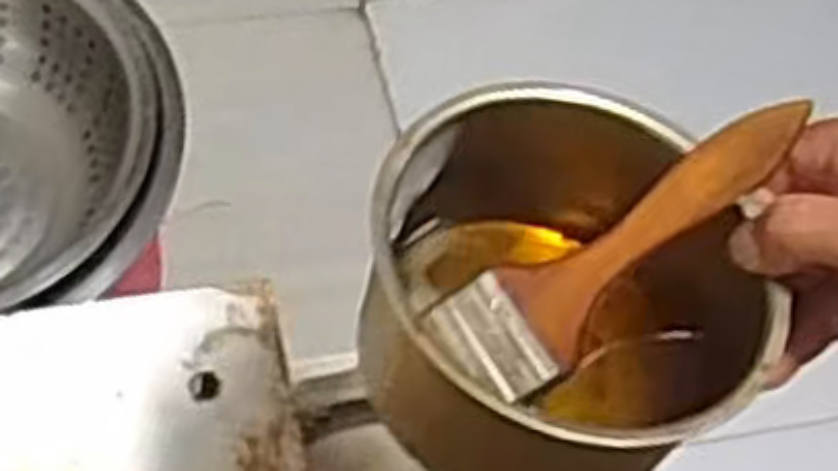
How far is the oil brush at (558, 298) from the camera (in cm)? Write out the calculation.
Edge pixels: (440, 357), (812, 117)
Actual span parallel to the image plane: about 14.8 cm
Apparent span = sqrt((812 - 440)^2 + (357 - 117)^2) = 443 px
Focal length: about 1440 px
Depth = focal length * actual span / apparent span = 1440 * 14.8 / 443 = 48.1 cm
